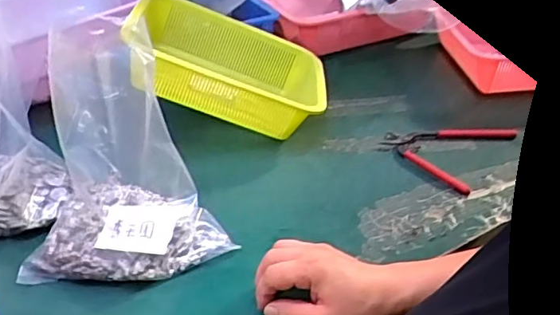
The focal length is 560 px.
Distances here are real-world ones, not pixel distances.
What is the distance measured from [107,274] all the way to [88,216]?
0.243 ft

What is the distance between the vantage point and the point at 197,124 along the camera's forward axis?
734mm

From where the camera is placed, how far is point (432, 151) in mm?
715

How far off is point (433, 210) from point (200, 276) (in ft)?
0.858

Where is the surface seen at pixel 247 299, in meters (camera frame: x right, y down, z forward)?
(-0.030, 0.131, 0.518)

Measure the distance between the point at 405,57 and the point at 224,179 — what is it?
458 millimetres

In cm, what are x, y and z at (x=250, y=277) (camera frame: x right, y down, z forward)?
(-2.8, 11.6, 54.0)

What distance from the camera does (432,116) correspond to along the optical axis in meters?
0.790

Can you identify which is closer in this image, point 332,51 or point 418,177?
point 418,177

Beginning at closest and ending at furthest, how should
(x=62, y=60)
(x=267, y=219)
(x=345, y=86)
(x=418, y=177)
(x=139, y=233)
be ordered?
(x=62, y=60) → (x=139, y=233) → (x=267, y=219) → (x=418, y=177) → (x=345, y=86)

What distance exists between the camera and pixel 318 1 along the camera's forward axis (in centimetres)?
115.6

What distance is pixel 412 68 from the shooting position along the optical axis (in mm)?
922

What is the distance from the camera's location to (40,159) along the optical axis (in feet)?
2.232

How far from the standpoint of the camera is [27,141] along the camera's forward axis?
2.097 ft

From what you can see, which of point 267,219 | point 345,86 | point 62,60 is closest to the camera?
point 62,60

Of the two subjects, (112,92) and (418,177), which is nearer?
(112,92)

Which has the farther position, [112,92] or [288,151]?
[288,151]

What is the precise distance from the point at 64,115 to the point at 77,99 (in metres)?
0.029

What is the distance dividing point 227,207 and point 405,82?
1.318ft

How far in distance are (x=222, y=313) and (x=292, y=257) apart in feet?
0.285

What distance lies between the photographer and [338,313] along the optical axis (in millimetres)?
459

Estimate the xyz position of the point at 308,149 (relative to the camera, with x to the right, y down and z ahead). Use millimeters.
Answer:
(38, -10, 732)

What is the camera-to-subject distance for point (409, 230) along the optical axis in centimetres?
58.8
